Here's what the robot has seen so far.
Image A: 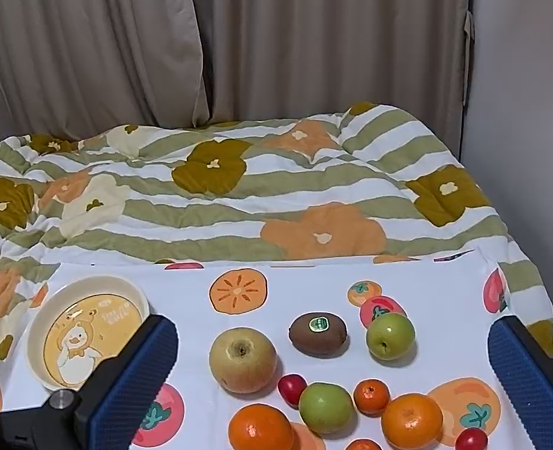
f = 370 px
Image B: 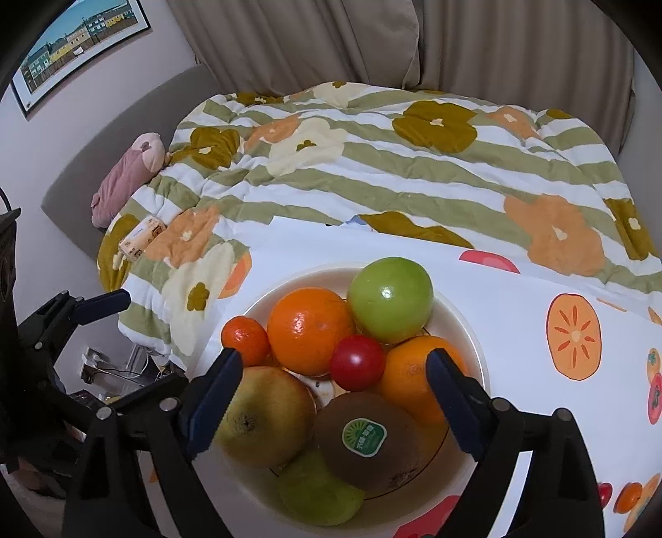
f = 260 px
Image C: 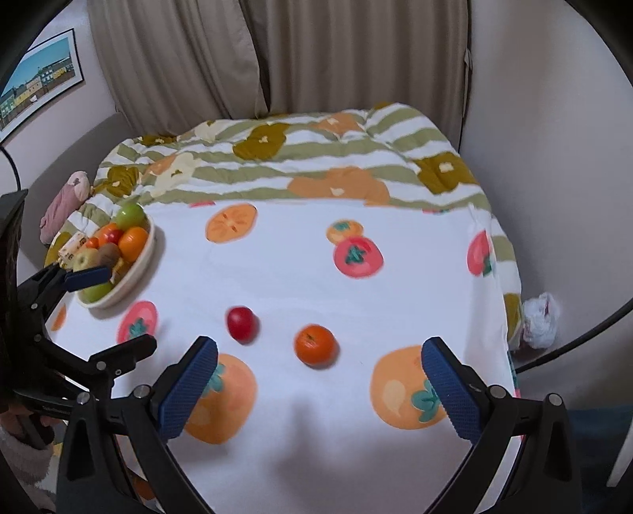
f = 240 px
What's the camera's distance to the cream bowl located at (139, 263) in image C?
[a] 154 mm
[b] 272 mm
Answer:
b
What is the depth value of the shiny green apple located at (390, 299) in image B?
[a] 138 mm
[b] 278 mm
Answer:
a
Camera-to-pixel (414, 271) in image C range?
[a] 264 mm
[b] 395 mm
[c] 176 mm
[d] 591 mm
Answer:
a
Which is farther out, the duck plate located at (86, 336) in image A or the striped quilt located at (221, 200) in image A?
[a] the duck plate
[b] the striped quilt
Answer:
b
